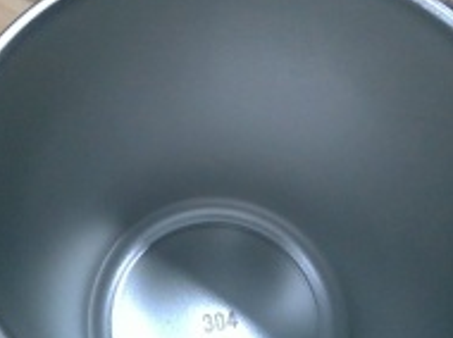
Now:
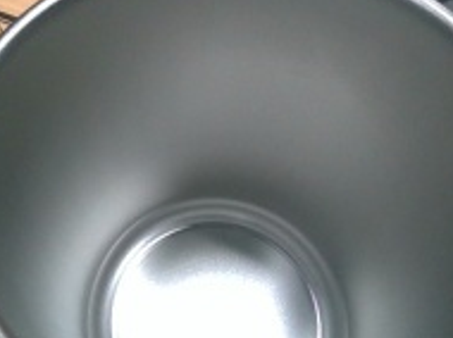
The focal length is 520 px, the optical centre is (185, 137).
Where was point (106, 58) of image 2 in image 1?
moved
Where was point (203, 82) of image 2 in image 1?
moved
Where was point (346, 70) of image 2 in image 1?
moved
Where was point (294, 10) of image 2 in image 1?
moved
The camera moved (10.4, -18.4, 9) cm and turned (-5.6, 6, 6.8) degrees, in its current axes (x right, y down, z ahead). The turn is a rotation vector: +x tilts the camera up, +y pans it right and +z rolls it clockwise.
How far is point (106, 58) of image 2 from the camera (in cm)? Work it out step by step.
Same point in image 1: it moved, so can't triangulate
Estimated depth ≈ 9.0 cm
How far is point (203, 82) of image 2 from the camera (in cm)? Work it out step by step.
Same point in image 1: it moved, so can't triangulate
Estimated depth ≈ 9.8 cm
